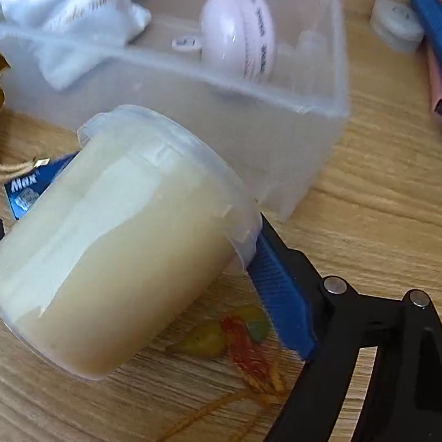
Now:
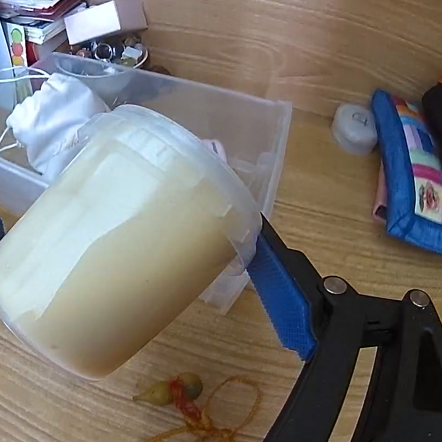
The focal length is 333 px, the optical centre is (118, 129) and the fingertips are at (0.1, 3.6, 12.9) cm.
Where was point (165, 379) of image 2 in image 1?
[213, 318]
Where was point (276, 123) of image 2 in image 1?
out of view
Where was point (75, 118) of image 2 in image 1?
out of view
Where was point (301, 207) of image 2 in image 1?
[354, 95]
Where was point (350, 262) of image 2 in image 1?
[420, 162]
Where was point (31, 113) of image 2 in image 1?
out of view
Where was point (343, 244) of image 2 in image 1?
[409, 140]
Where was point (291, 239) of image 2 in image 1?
[350, 129]
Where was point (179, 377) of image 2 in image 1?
[234, 314]
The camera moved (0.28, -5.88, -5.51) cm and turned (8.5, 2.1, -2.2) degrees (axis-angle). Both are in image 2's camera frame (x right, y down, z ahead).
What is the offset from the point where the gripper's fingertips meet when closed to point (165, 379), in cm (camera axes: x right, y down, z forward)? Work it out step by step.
In image 1: (213, 318)
Lens distortion: noticeable, but triangulation still works here
With the camera's turn undone = (213, 318) rotated by (-8.5, -2.1, 2.2) degrees = (200, 391)
Shift in x = 200 - 165 = 35 px
Pixels from centre = 200 - 118 = 82 px
Depth = (focal length * move right - pixels from centre * move ahead) / shift = (333 * 0.28 - 82 * (-5.51)) / 35 = (93.24 - (-451.82)) / 35 = 545.06 / 35 = 15.6 cm
Right of the camera ≈ 2.8 cm
Down from the camera ≈ 14.9 cm
Offset = (right, down, depth) - fingertips = (2.8, 14.9, 15.6) - (0.1, 3.6, 12.9) = (2.7, 11.3, 2.7) cm
Would closing now pinch that exact spot? no
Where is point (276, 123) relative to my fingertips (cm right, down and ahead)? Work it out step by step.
In image 1: out of view, so can't triangulate
Estimated depth ≈ 26.8 cm
Right of the camera ≈ 13.9 cm
Down from the camera ≈ -0.5 cm
Offset = (right, down, depth) - fingertips = (13.9, -0.5, 26.8) - (0.1, 3.6, 12.9) = (13.8, -4.1, 13.9) cm
Would closing now pinch that exact spot? no
